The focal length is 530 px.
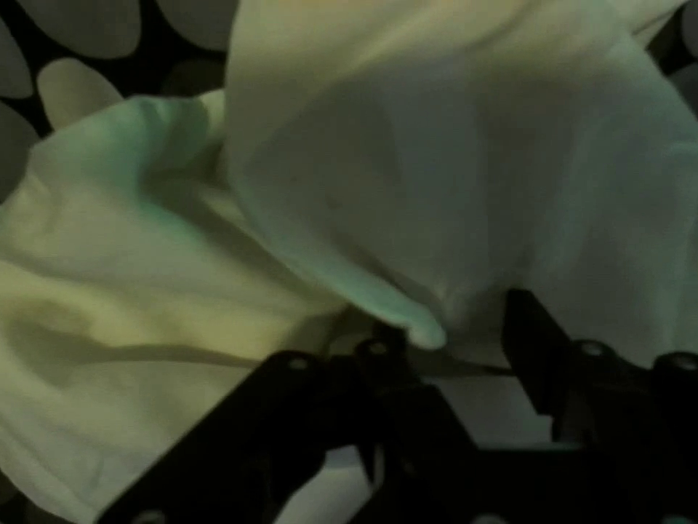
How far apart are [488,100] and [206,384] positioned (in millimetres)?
104

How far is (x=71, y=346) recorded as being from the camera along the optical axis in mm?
143

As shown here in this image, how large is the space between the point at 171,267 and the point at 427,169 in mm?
67

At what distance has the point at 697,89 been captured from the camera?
0.580ft

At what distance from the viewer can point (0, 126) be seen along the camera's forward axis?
0.195 metres

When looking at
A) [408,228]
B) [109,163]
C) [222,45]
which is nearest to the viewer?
[109,163]

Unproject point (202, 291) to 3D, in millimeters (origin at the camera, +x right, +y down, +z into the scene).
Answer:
(-37, 8, 136)

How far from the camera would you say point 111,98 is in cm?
18.2

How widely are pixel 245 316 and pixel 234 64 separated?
6.3cm

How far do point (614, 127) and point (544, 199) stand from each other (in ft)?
0.081

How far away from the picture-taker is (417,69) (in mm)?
118

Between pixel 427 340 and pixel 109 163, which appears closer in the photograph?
pixel 109 163

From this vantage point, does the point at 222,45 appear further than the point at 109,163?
Yes

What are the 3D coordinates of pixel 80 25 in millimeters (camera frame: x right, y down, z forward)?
(-87, -77, 174)

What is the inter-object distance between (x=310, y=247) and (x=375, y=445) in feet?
0.170

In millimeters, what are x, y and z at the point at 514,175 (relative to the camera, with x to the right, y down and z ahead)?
(43, -22, 138)

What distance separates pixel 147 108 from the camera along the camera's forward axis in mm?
126

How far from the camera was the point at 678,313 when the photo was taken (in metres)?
0.182

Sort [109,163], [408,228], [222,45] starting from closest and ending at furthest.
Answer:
1. [109,163]
2. [408,228]
3. [222,45]

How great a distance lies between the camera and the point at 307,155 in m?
0.128

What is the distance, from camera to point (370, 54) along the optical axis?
11.5cm

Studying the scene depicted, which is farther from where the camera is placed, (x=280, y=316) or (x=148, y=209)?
(x=280, y=316)

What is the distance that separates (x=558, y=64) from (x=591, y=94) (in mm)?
13
